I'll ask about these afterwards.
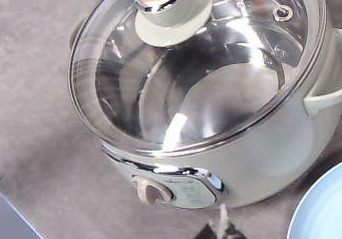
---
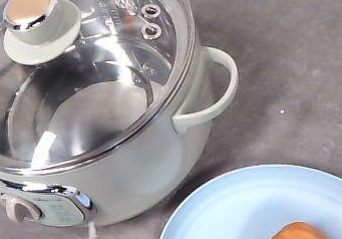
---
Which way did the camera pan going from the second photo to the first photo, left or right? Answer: left
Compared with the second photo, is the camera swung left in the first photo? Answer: yes
